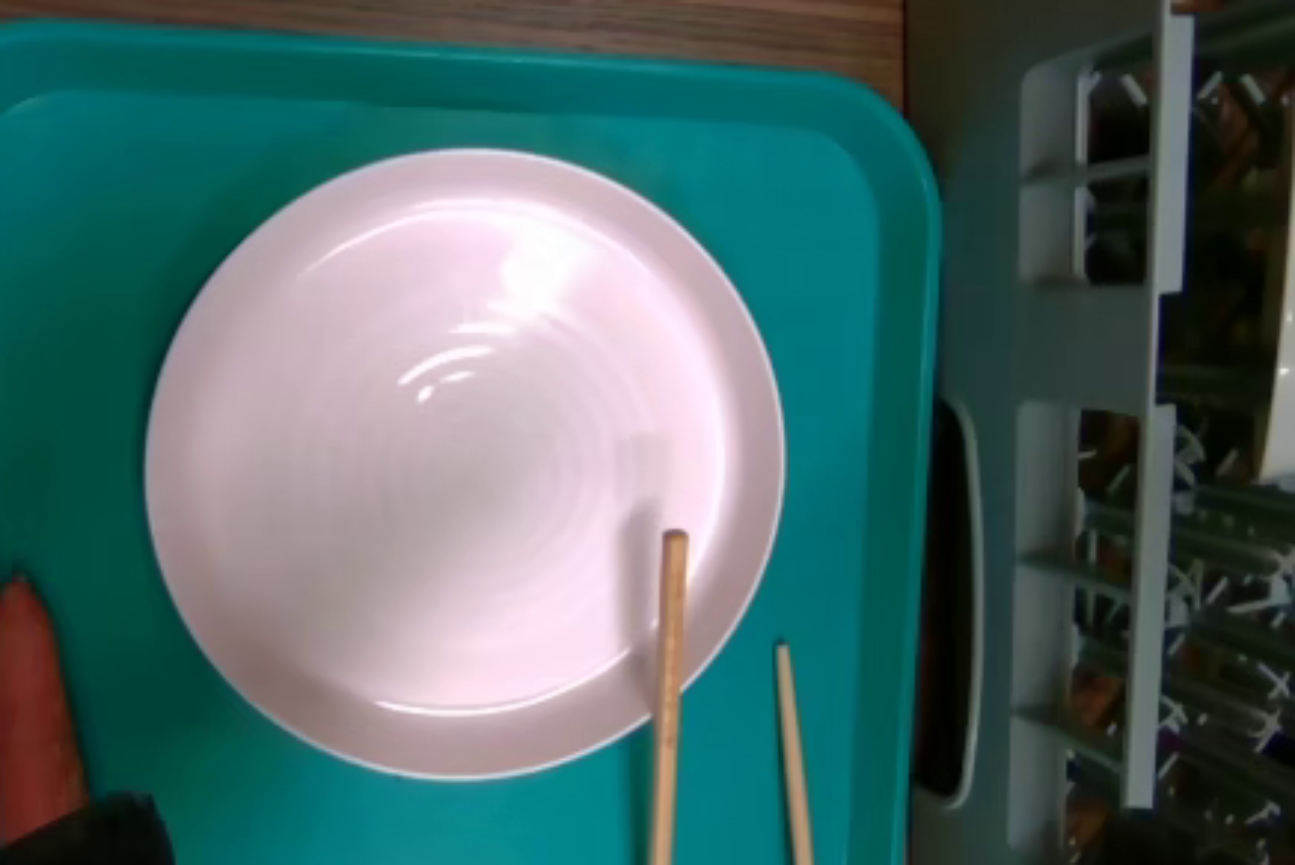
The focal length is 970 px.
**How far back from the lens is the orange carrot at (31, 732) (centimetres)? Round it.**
26 centimetres

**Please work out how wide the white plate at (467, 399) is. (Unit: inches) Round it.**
7 inches

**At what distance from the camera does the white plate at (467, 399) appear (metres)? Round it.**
0.30 metres

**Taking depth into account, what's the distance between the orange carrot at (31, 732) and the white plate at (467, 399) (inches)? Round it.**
6 inches

